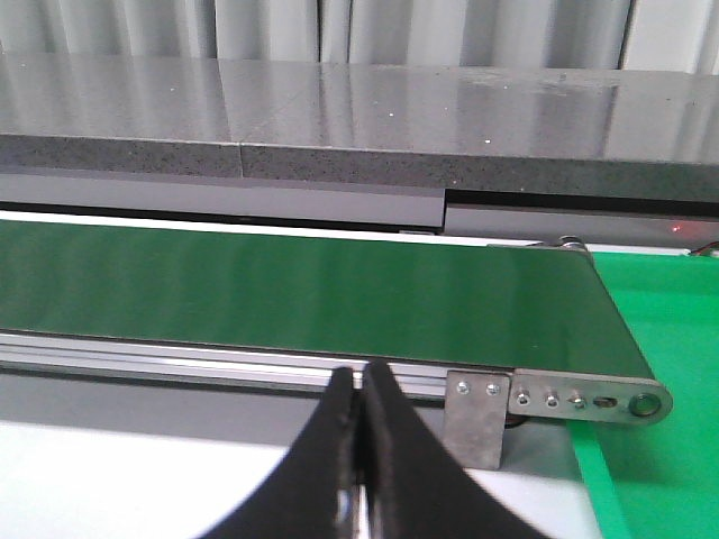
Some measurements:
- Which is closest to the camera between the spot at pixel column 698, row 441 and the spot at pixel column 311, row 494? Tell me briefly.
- Closer: the spot at pixel column 311, row 494
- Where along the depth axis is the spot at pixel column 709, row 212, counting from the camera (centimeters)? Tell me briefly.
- Approximately 57.5cm.
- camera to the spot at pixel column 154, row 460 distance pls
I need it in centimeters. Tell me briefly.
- About 33.0cm.
